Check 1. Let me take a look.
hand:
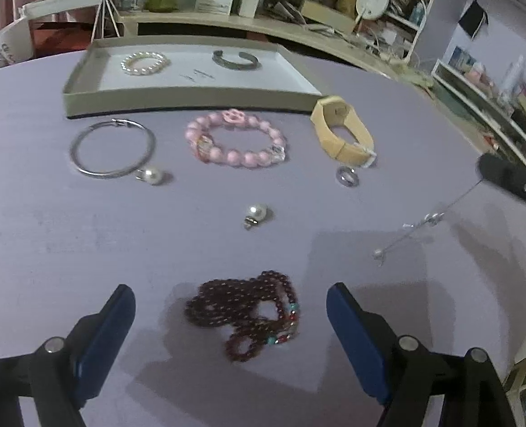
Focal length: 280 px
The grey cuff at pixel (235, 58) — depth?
0.376 metres
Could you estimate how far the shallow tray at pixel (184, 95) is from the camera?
0.236 metres
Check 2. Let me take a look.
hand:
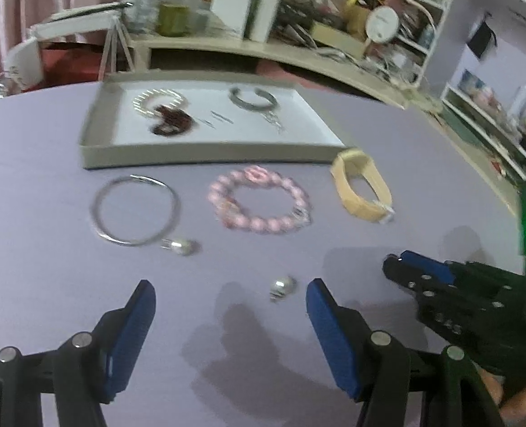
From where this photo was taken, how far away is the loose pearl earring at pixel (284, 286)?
0.187 metres
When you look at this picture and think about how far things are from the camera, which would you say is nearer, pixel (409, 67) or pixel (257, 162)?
Pixel (257, 162)
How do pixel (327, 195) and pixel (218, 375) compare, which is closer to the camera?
Pixel (218, 375)
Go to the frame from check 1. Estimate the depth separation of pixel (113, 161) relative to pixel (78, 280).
0.061 metres
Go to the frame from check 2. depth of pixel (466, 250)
0.289 metres
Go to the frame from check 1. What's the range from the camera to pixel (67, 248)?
0.134 metres
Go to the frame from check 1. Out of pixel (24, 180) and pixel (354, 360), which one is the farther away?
Pixel (24, 180)
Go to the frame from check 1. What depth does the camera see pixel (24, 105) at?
0.205 metres
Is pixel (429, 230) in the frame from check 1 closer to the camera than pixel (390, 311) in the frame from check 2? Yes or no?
No
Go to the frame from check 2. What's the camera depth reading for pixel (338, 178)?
0.273 metres
